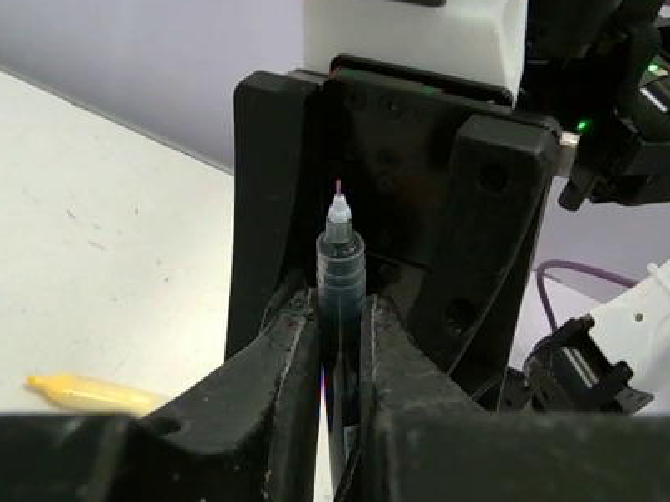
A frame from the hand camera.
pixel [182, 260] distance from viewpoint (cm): 61.1
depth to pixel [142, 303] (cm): 55.6
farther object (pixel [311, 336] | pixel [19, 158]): pixel [19, 158]
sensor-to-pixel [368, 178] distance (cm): 17.4
